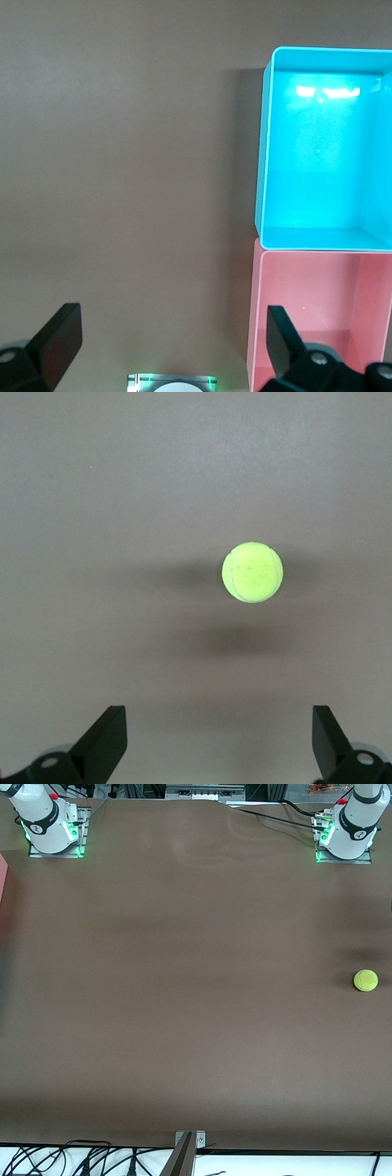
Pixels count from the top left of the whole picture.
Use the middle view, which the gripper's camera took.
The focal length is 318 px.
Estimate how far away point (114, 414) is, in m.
0.33
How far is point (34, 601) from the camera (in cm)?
37.9
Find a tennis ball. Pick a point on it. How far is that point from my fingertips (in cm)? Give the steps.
Where the fingertips would meet: at (220, 711), depth ≈ 16.4 cm
Tennis ball: at (251, 573), depth ≈ 31.9 cm
Forward = object depth - fingertip depth = 31.9 - 16.4 = 15.5 cm
Right of the fingertips ≈ 2.2 cm
Down from the fingertips ≈ -8.0 cm
Total distance = √(forward² + right² + down²) = √(15.5² + 2.2² + (-8.0)²) = 17.6 cm
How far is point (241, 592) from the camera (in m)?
0.33
